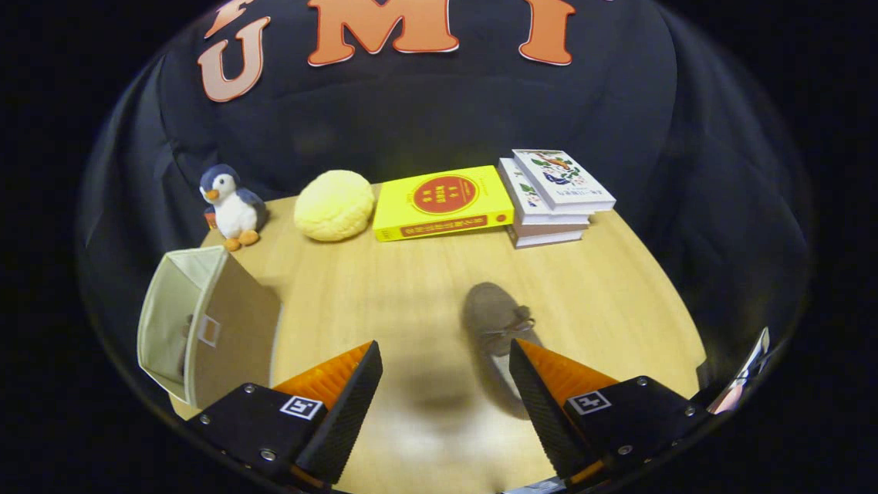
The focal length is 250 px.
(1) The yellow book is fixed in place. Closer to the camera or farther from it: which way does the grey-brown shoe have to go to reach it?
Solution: farther
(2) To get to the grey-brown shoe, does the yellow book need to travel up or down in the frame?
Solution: down
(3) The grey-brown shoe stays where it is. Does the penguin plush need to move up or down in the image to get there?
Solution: down
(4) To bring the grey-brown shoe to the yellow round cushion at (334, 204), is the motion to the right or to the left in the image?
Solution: left
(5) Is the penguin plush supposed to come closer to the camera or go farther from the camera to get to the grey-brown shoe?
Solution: closer
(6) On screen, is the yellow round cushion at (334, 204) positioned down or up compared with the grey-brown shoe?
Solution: up
